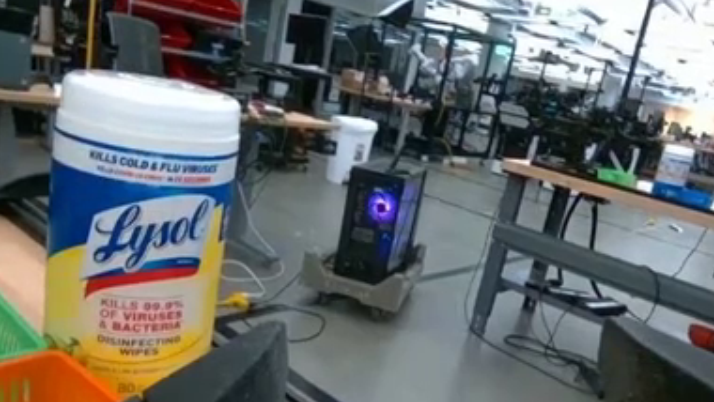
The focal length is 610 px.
- How long would a straight line from the point at (542, 156) to the point at (228, 68) be in metres? Tell me briefly.
- Looks like 2.31 m.
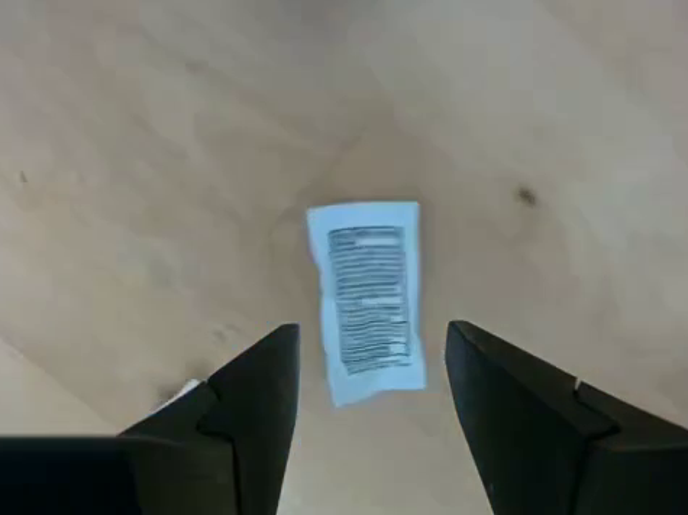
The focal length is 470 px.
- How long would a straight line from the point at (342, 304) to the point at (160, 224) be in metres? Tell me briefly.
- Looks like 0.06 m.
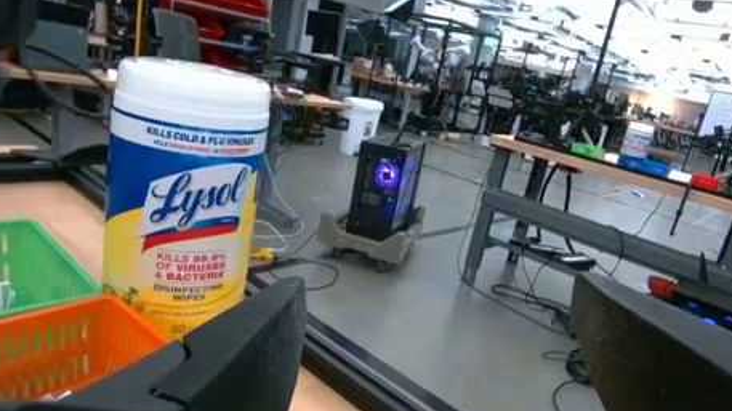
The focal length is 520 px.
- How long would a straight line from the point at (486, 267) to the point at (593, 111) be in metres? Tell me briefly.
- Looks like 1.07 m.
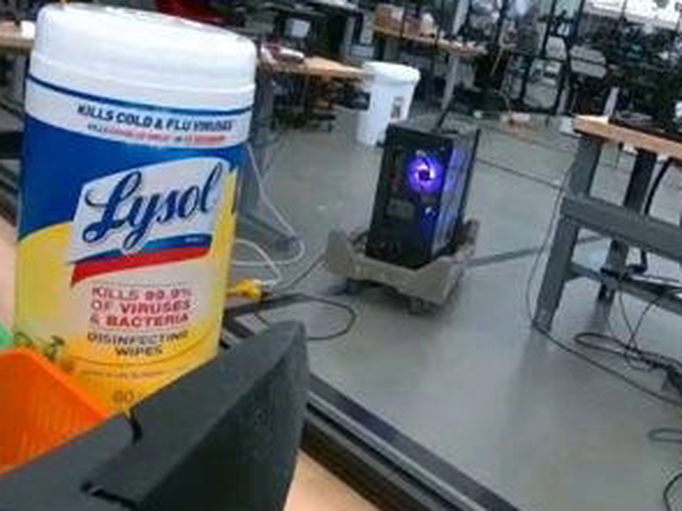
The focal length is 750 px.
- How long would a straight line from the point at (271, 299) to the point at (477, 449) be in metres? Tell me briefly.
- Looks like 0.90 m.
